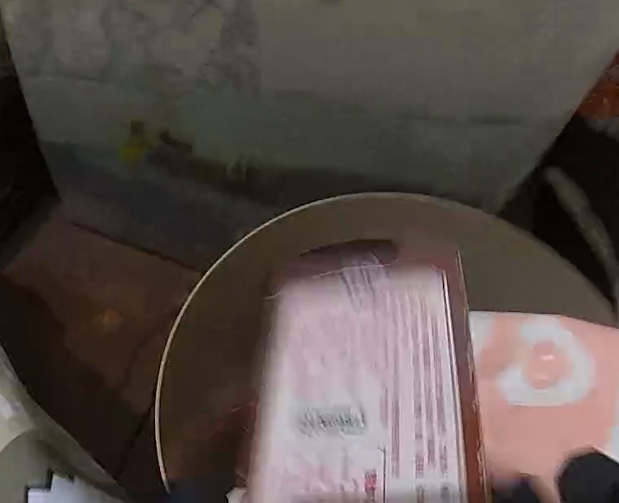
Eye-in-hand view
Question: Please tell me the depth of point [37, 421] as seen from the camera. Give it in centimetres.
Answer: About 13.9 cm.

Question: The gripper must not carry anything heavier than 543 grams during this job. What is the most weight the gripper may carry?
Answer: 543 grams

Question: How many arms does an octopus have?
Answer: Eight arms

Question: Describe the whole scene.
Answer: A rectangular package with a pale pink and white printed face is in front of a round, brownish-grey object with a thin light rim. To its right is a flat pink item with a white pattern. Behind them is a large grey-green panel with a small yellow patch, and the floor to the left is dark reddish-brown.

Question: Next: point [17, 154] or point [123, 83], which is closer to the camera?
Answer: Point [123, 83].

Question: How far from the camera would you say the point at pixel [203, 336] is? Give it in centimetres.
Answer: About 19.0 cm.

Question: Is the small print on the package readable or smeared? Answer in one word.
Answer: Smeared

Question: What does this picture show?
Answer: It shows a rectangular printed package and a flat pink patterned item at a round, light-rimmed object, with a large greyish panel behind.

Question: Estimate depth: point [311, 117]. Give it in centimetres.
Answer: About 28.2 cm.

